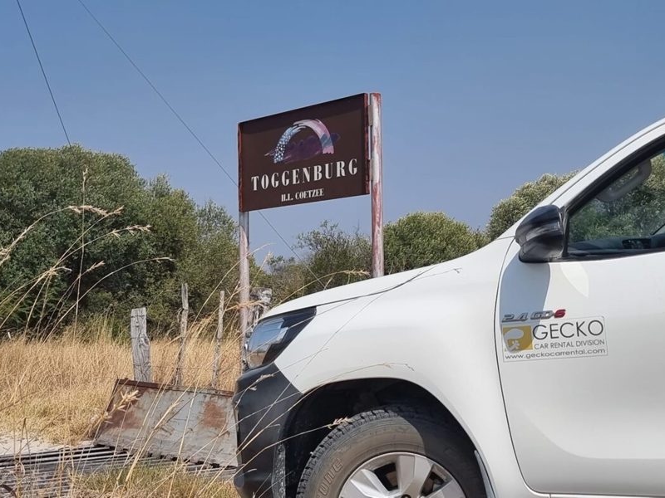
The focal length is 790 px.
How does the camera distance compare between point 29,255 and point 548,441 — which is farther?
point 29,255

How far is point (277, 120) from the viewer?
10.8 metres

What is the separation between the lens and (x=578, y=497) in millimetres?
2770

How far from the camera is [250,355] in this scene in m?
3.71

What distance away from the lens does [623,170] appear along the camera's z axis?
9.91 ft

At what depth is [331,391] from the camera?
3.50m

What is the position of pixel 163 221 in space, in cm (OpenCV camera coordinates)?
(-601, -99, 2780)

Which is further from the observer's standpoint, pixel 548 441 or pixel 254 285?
pixel 254 285

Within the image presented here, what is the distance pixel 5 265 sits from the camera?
22.6 meters

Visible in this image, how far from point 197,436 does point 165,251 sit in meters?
21.5

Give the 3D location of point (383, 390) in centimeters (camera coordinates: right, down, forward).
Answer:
(22, 61, 344)

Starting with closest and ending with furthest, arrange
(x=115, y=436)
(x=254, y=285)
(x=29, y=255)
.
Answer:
(x=115, y=436) < (x=254, y=285) < (x=29, y=255)

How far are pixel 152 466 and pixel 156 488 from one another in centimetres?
188

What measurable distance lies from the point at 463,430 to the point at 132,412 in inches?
174

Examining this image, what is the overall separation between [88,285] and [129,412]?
19.1 metres

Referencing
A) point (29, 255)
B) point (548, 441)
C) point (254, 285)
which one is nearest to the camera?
point (548, 441)

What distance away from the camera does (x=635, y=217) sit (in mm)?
3103

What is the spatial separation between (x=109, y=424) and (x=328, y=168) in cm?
438

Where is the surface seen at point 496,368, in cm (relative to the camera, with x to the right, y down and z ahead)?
(61, 44, 295)

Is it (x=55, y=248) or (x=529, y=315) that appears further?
(x=55, y=248)

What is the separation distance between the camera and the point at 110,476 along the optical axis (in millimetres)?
4756

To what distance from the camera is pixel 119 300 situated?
2571 centimetres

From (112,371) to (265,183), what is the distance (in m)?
3.25
